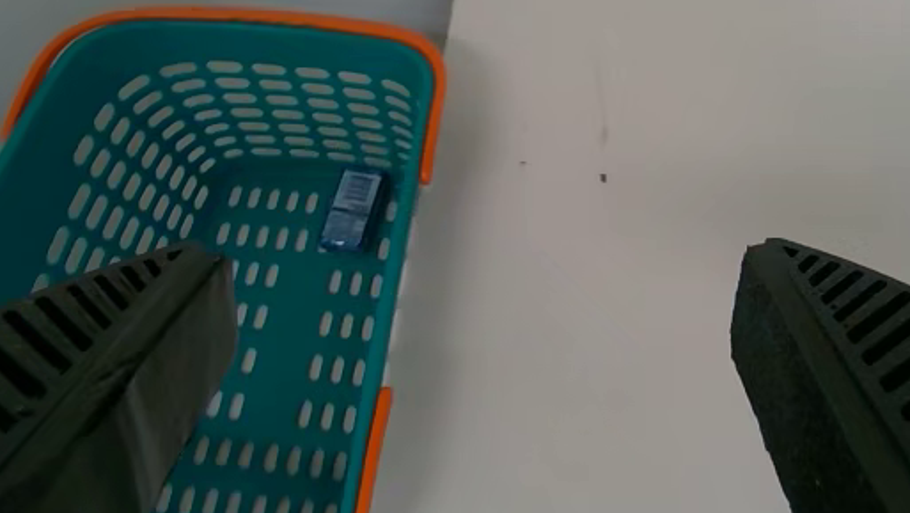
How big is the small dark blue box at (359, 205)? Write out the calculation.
Actual size ≈ 7.8 cm
Edge pixels: (344, 251), (371, 170)
Size in pixels = √((371 − 344)² + (251 − 170)²) = 85 px
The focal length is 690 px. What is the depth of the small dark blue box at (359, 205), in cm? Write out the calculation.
Depth = focal length × actual size / size in pixels = 690 × 7.8 / 85 = 63.3 cm
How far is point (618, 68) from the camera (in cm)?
53.2
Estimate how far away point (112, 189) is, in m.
0.504
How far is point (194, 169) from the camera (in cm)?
59.4
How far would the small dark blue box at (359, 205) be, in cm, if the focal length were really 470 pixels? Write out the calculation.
Depth = focal length × actual size / size in pixels = 470 × 7.8 / 85 = 43.1 cm
